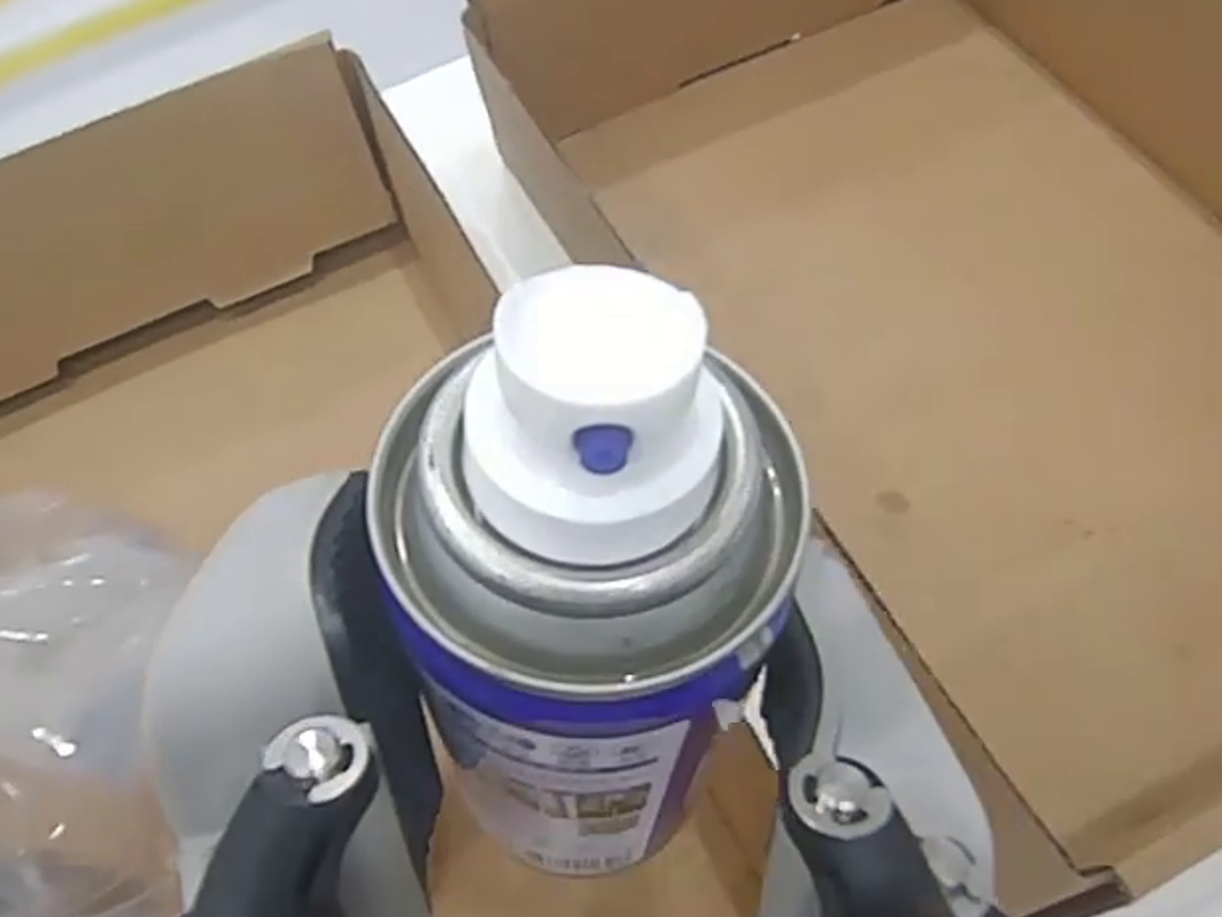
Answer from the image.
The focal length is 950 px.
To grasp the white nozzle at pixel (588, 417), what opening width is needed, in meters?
I'd put it at 0.025 meters.

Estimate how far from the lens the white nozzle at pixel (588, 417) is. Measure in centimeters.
It's about 8.3 centimeters away.

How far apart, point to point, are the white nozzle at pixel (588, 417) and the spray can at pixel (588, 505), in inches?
0.3 inches or so.

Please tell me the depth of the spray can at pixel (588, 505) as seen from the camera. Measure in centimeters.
It's about 8.8 centimeters away.

